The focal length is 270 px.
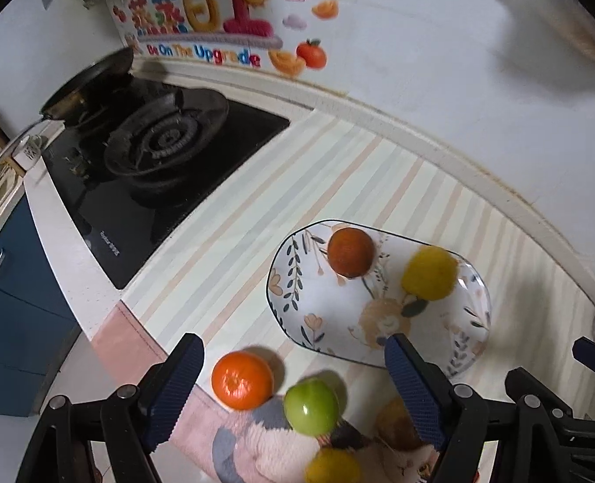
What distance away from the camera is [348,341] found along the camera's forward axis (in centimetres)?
27.4

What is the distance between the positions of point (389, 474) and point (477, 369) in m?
0.169

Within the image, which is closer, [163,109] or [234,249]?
[234,249]

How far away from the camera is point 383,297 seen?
30.1cm

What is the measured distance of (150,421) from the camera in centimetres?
5.7

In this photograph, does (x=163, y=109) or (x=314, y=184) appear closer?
(x=314, y=184)

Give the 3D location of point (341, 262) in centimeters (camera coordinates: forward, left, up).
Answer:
(28.2, -4.7, -2.2)

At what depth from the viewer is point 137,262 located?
1.105 ft

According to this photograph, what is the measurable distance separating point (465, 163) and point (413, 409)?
406 mm

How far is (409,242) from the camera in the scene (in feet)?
1.021

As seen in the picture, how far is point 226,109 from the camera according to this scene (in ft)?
1.329

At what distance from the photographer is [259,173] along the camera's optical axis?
1.322 ft

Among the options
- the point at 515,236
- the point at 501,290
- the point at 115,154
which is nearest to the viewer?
the point at 501,290

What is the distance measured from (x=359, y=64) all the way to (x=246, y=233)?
12.57 inches

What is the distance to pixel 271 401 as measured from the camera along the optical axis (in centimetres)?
25.7

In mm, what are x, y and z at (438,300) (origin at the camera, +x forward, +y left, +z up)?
(295, -175, -70)

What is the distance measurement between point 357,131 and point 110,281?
474mm

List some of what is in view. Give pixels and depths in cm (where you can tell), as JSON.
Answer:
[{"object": "yellow fruit", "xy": [430, 272], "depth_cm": 25.5}, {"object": "striped mat", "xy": [291, 174], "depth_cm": 39.9}, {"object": "floral plate", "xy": [462, 349], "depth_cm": 25.6}, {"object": "green fruit", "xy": [311, 407], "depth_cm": 21.0}, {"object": "brown-orange fruit", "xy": [351, 252], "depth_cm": 27.7}, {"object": "pan", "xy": [85, 82]}]
